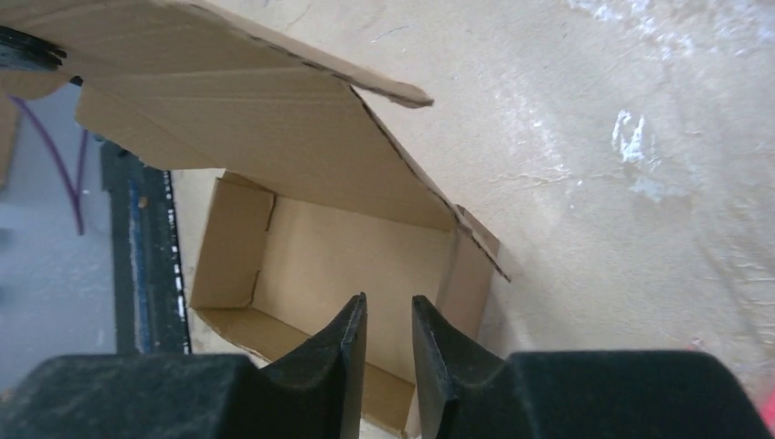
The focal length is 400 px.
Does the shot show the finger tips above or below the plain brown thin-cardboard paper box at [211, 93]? Below.
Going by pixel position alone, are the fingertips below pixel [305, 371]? No.
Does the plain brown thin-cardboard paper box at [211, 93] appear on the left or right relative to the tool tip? Left.
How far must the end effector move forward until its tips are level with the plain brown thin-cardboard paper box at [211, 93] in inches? 1.3 in.
